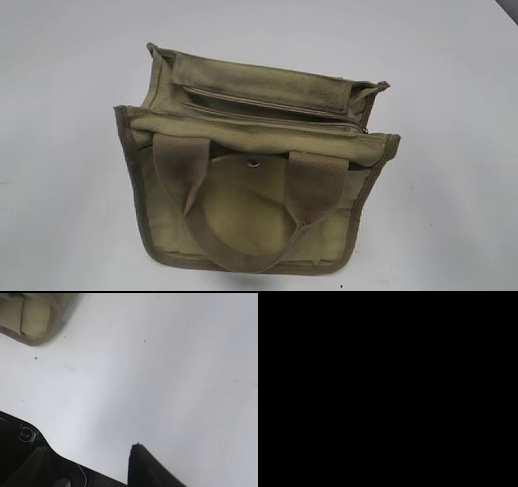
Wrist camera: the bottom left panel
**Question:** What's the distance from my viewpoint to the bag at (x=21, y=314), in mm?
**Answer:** Roughly 316 millimetres

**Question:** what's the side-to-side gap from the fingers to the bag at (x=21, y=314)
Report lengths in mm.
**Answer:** 77 millimetres left

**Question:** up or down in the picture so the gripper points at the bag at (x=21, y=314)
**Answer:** Up

